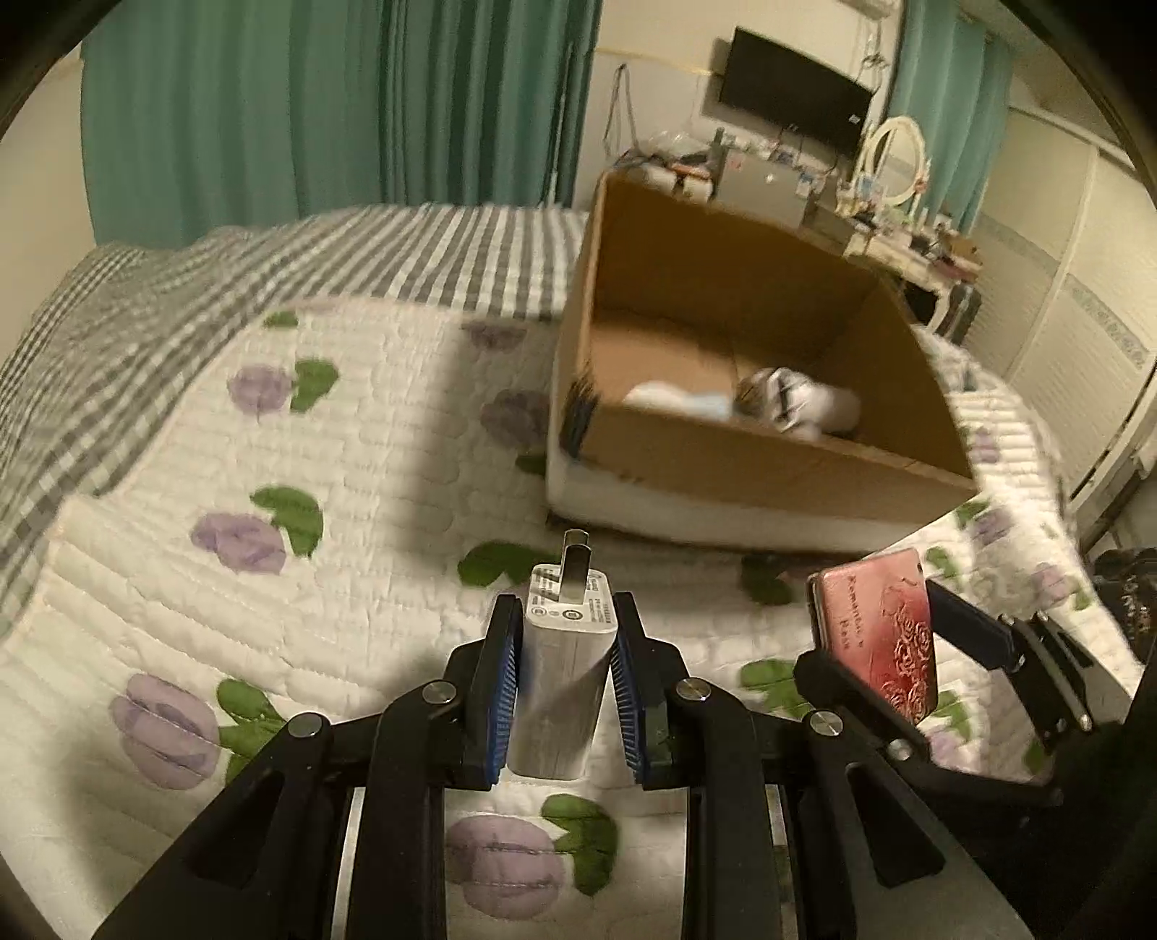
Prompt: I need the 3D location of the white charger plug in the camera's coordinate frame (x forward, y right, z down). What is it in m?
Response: [0.101, 0.001, 0.043]

